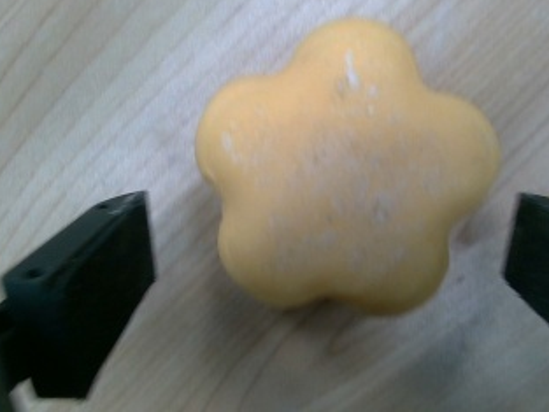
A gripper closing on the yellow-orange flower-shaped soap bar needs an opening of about 5.9 cm.
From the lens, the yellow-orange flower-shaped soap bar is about 7.9 cm away.
